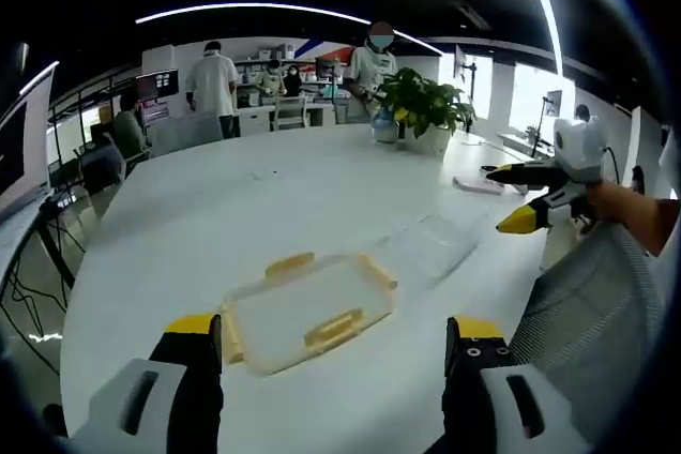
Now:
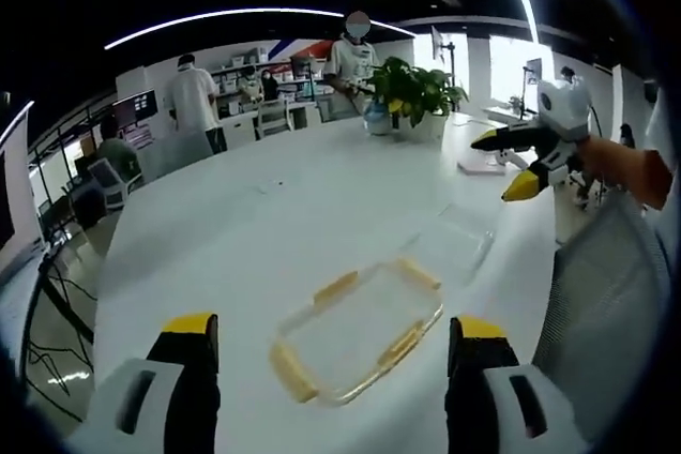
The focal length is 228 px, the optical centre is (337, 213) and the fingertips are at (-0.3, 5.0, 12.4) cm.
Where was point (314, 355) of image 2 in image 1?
[252, 323]
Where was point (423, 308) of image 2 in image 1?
[371, 302]
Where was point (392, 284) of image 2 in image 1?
[348, 275]
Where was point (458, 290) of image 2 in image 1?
[416, 293]
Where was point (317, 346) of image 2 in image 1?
[258, 316]
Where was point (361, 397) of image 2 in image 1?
[287, 373]
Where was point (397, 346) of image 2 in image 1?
[327, 328]
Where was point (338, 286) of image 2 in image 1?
[289, 264]
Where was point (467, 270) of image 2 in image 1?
[432, 275]
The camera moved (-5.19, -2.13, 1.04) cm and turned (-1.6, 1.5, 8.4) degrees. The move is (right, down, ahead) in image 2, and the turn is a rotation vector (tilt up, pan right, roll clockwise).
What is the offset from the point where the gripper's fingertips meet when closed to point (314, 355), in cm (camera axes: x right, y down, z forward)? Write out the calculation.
Same point in image 1: (252, 323)
Lens distortion: too large to triangulate
Depth ≈ 19.8 cm
Right of the camera ≈ -2.4 cm
Down from the camera ≈ 14.4 cm
From the fingertips = (right, down, depth) - fingertips = (-2.4, 14.4, 19.8) - (-0.3, 5.0, 12.4) = (-2.1, 9.4, 7.4) cm
Between the fingers? no
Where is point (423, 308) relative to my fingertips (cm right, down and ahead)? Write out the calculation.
Same point in image 1: (371, 302)
Lens distortion: too large to triangulate
Depth ≈ 23.3 cm
Right of the camera ≈ 10.0 cm
Down from the camera ≈ 11.1 cm
From the fingertips = (right, down, depth) - fingertips = (10.0, 11.1, 23.3) - (-0.3, 5.0, 12.4) = (10.3, 6.1, 10.9) cm
Between the fingers? no
